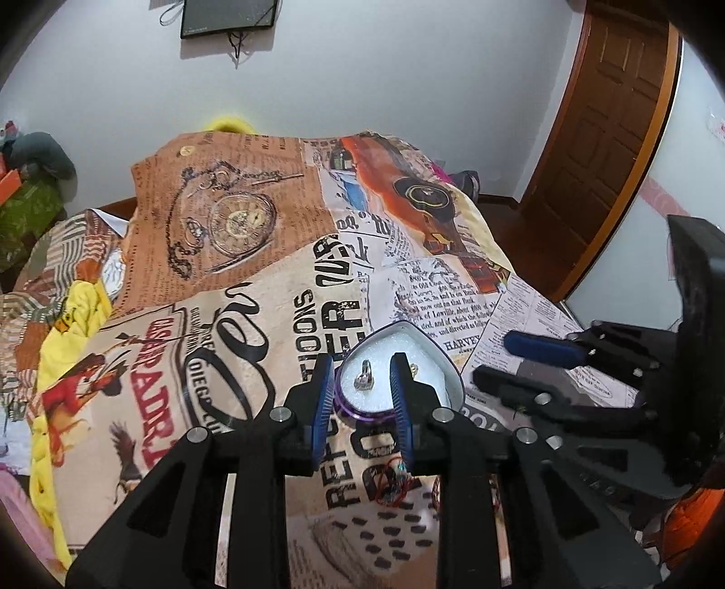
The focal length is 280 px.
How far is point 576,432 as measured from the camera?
81mm

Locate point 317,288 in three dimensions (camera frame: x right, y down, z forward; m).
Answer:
(-0.046, -0.003, 0.279)

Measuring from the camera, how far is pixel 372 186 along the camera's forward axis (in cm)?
62.1

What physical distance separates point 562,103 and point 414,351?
216.9 cm

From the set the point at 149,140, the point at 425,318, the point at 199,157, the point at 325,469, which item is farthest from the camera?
the point at 149,140

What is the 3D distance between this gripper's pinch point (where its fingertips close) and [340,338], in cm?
13.3

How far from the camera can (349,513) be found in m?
0.14

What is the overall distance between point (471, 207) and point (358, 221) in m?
0.38

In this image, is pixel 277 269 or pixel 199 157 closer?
pixel 277 269

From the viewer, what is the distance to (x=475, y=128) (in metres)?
1.42

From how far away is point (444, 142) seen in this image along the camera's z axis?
144.9 centimetres

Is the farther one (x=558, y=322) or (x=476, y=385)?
(x=558, y=322)

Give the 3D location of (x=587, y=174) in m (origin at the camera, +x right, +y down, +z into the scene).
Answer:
(1.462, -0.763, 1.252)

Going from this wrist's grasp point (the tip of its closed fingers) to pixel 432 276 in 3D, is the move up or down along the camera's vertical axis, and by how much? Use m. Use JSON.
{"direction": "up", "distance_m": 0.054}

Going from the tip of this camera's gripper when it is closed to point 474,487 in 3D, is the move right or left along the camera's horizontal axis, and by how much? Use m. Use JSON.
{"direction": "right", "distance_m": 0.026}

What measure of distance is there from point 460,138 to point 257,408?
175.2 cm

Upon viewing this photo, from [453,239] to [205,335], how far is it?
511 mm

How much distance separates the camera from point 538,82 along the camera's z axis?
1.18m

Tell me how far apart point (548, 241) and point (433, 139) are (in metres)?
1.12

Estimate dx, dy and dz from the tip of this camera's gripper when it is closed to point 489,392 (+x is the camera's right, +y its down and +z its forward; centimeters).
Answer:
(7.2, 2.3, 1.0)

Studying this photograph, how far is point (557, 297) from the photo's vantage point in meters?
1.13

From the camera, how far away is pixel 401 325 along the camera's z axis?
0.810 ft

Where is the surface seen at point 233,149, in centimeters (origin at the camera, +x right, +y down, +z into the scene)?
(-28.2, -30.8, 50.0)

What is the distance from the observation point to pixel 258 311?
0.928 ft

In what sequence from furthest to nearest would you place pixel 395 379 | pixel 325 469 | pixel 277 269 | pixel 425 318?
pixel 277 269 → pixel 425 318 → pixel 325 469 → pixel 395 379

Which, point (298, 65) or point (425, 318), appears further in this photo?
point (298, 65)

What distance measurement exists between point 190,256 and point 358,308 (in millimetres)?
309
